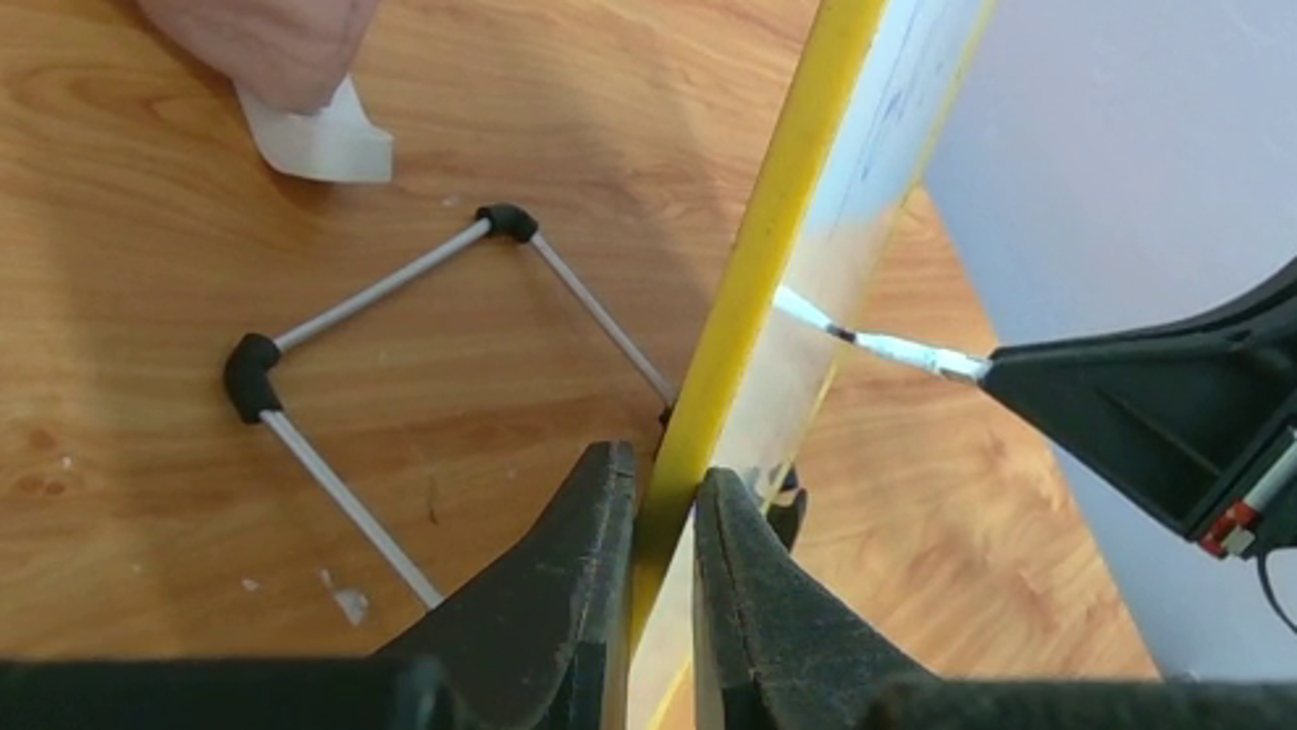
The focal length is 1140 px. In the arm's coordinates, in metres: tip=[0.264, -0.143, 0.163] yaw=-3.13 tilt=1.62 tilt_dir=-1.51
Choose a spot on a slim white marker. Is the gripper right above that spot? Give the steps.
Slim white marker: at (922, 355)
Going straight down, the gripper lands at: (663, 481)
Offset right in the image ≈ 0.180 m
Offset up in the image ≈ 0.181 m
Image right, in the arm's axes = (cos(yaw), sin(yaw)) = (cos(-3.13), sin(-3.13)) = (-1.000, -0.012)
Image up, in the arm's axes = (-sin(yaw), cos(yaw)) = (0.012, -1.000)
Move = offset right * image right + offset up * image up = 0.180 * (-1.000, -0.012) + 0.181 * (0.012, -1.000) = (-0.178, -0.183) m
New position = tip + move = (0.264, -0.143) + (-0.178, -0.183) = (0.086, -0.326) m
Distance to move = sqrt((-0.178)^2 + (-0.183)^2) = 0.255 m
Lined up (within 0.02 m)? 0.255 >= 0.02, so no
